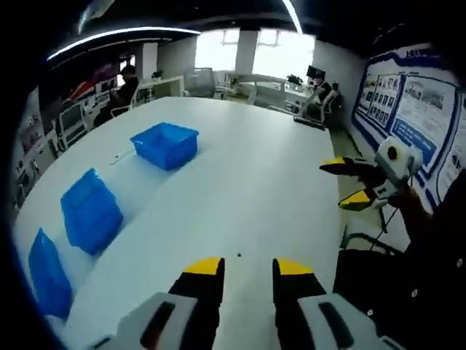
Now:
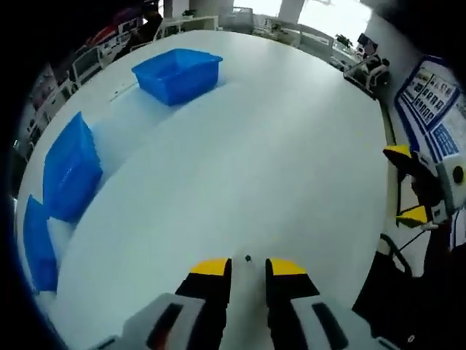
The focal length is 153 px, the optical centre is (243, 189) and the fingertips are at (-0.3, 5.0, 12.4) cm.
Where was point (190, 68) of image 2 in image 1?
[180, 142]
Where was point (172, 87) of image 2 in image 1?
[167, 157]
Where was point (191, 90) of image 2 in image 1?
[180, 158]
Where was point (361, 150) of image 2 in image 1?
[314, 175]
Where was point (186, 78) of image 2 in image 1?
[177, 149]
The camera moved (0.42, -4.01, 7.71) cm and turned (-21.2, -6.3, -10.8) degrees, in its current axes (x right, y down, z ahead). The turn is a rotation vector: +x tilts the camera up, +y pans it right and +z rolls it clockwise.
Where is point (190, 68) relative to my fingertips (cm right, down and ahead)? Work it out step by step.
Same point in image 1: (180, 142)
Lens distortion: too large to triangulate
Depth by eye: about 16.3 cm
Right of the camera: about -7.9 cm
Down from the camera: about -17.9 cm
From the fingertips = (right, down, depth) - fingertips = (-7.9, -17.9, 16.3) - (-0.3, 5.0, 12.4) = (-7.6, -22.9, 3.9) cm
Between the fingers? no
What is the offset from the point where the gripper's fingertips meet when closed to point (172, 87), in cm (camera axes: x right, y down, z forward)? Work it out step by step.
Same point in image 1: (167, 157)
Lens distortion: too large to triangulate
Depth by eye: about 17.0 cm
Right of the camera: about -10.4 cm
Down from the camera: about -14.9 cm
From the fingertips = (right, down, depth) - fingertips = (-10.4, -14.9, 17.0) - (-0.3, 5.0, 12.4) = (-10.1, -19.9, 4.6) cm
Between the fingers? no
